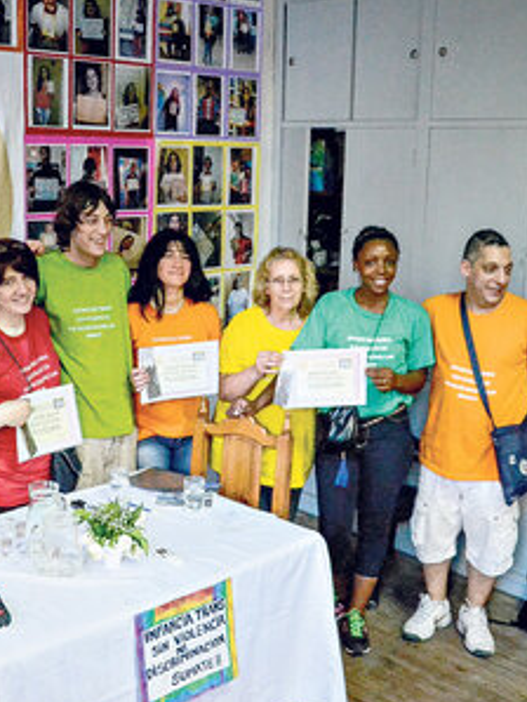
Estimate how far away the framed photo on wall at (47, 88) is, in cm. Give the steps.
Edge pixels: (47, 57), (47, 128)
Real size ≈ 30.5 cm
Apparent size = 128 - 57 = 71 px
Focal length ≈ 910 px
Depth = focal length · real size / apparent size = 910 · 30.5 / 71 = 390.9 cm
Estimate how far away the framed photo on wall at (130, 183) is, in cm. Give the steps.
Edge pixels: (130, 148), (130, 211)
Real size ≈ 29.9 cm
Apparent size = 211 - 148 = 63 px
Depth = focal length · real size / apparent size = 910 · 29.9 / 63 = 431.9 cm
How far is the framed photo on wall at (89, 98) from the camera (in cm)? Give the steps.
Edge pixels: (91, 62), (91, 127)
Real size ≈ 29.3 cm
Apparent size = 127 - 62 = 65 px
Depth = focal length · real size / apparent size = 910 · 29.3 / 65 = 410.2 cm
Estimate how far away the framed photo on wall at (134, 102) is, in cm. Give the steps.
Edge pixels: (133, 65), (131, 131)
Real size ≈ 31.3 cm
Apparent size = √((133 - 131)² + (131 - 65)²) = 66 px
Depth = focal length · real size / apparent size = 910 · 31.3 / 66 = 431.6 cm
